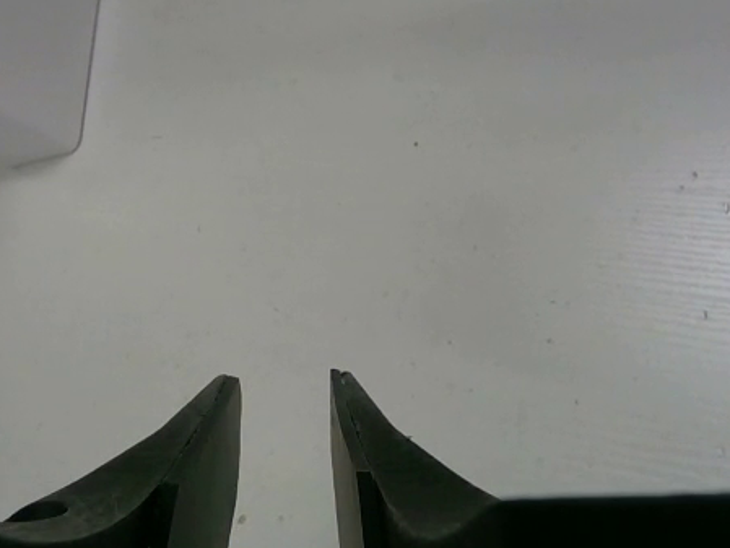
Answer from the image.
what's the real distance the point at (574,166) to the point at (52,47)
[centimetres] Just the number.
35.8
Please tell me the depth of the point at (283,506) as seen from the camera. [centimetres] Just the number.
32.5
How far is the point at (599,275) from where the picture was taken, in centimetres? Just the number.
28.6
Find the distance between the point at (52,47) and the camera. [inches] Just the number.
17.2
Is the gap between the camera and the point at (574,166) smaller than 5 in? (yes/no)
No.
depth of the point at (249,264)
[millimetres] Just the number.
369
